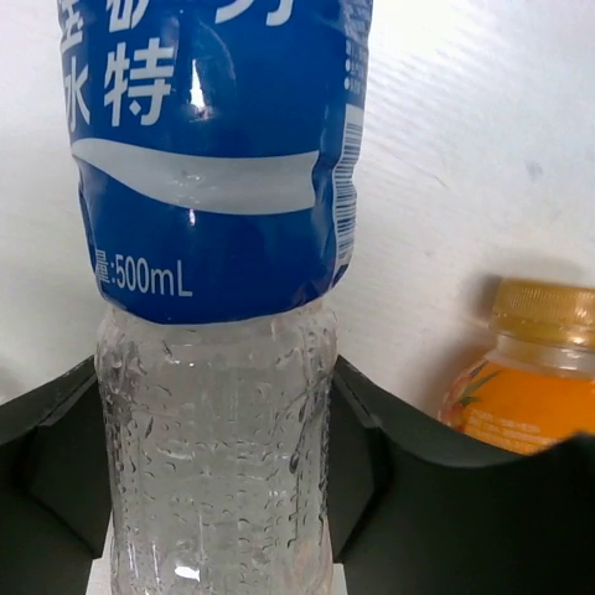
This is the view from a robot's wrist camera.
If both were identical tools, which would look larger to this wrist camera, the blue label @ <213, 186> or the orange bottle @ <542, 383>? the blue label
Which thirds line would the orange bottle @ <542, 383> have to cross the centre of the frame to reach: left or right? left
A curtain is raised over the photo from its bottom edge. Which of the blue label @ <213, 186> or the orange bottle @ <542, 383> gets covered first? the orange bottle
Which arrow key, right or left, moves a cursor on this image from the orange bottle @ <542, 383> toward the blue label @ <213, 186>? left
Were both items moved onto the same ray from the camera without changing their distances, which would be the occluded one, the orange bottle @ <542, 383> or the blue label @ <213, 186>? the orange bottle
